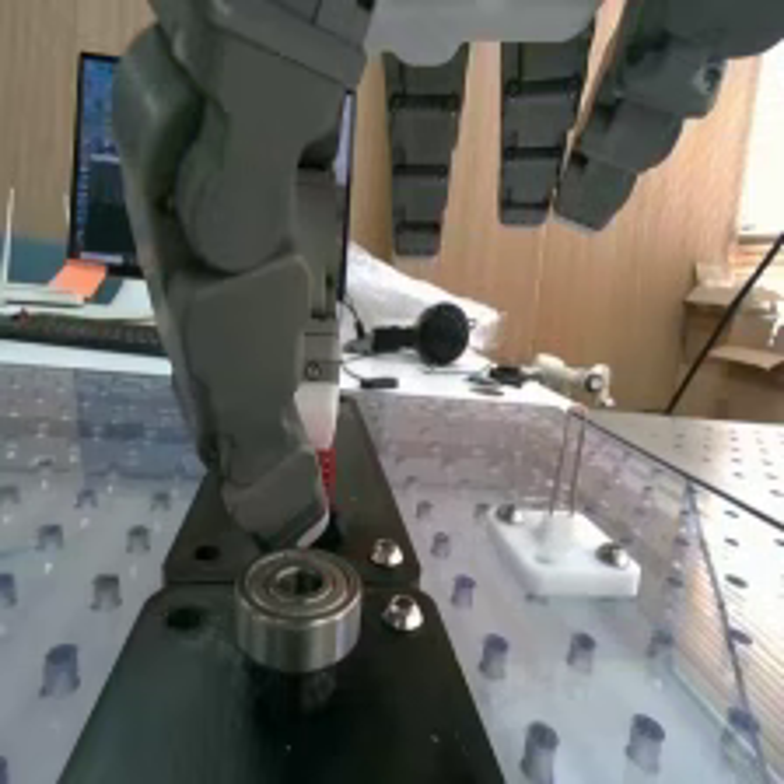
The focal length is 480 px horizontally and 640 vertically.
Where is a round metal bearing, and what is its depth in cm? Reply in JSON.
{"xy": [302, 614], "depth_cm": 8.3}
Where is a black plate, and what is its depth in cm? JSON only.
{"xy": [393, 701], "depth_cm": 9.1}
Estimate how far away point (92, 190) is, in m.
0.934
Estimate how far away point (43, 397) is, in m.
0.265
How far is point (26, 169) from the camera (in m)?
2.352
